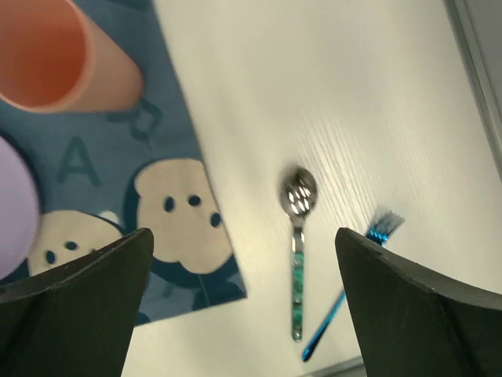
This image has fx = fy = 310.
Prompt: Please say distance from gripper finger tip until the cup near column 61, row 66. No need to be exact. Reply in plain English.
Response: Around 234 mm, I'd say.

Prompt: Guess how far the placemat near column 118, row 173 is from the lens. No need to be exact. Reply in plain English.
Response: It's about 353 mm away.

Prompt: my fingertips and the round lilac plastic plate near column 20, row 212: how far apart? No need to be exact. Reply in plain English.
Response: Around 348 mm to the round lilac plastic plate.

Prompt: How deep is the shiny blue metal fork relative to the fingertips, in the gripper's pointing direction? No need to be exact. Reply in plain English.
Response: Looks like 108 mm.

